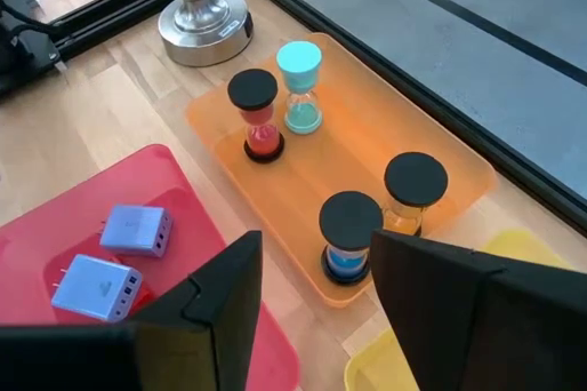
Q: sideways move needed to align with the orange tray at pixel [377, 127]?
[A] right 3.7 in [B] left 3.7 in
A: A
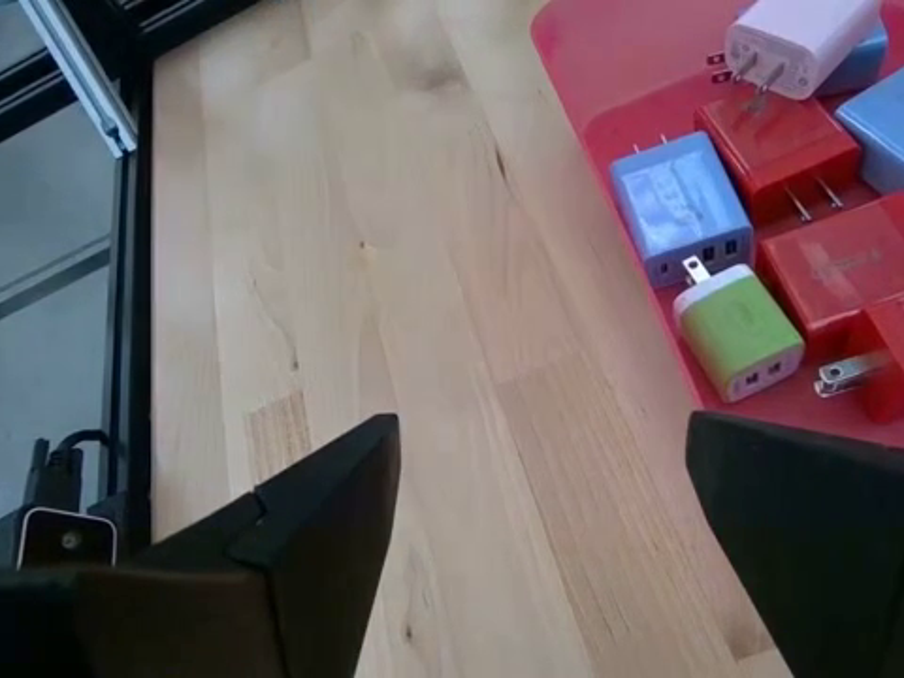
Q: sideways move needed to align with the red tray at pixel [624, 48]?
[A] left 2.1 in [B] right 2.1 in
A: B
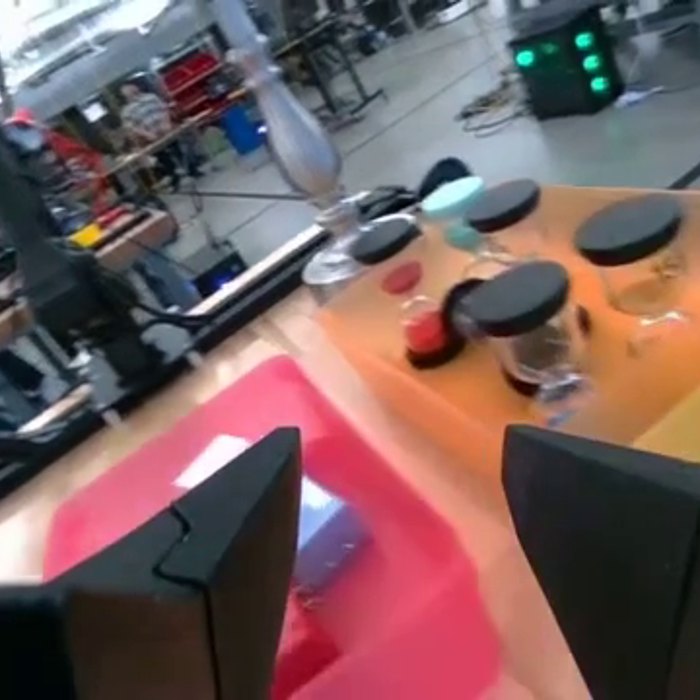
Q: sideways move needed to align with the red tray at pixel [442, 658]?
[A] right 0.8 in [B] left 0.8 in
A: A
